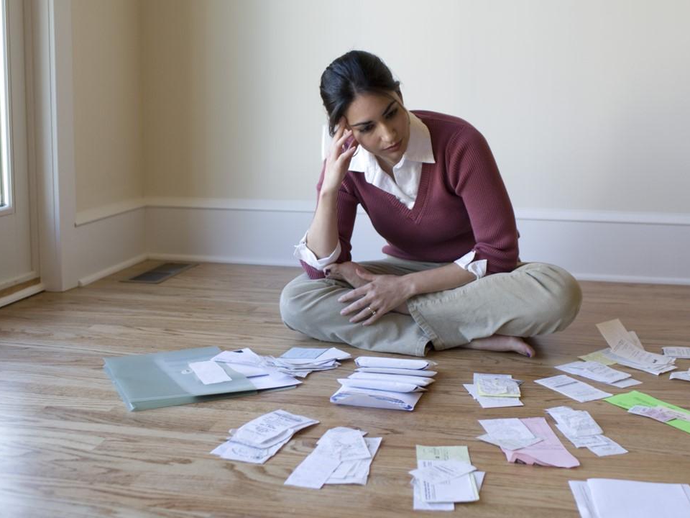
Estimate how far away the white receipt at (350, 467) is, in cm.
164.7
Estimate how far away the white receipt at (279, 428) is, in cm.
185.2
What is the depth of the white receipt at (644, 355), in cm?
246.9
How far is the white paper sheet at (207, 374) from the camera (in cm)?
222.5
